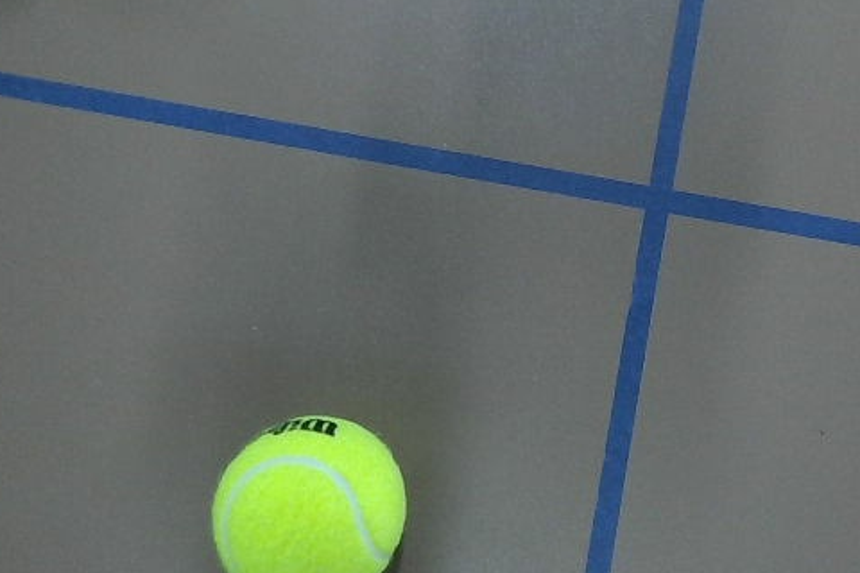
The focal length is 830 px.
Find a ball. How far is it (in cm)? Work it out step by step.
Location: (307, 513)
Edge pixels: (212, 513), (405, 513)
Size in the image = 405 - 212 = 193 px
Physical size ≈ 6.7 cm
Distance = focal length × physical size / size in the image = 830 × 6.7 / 193 = 28.8 cm
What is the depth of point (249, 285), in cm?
34.9
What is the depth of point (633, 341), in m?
0.35
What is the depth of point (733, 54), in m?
0.36
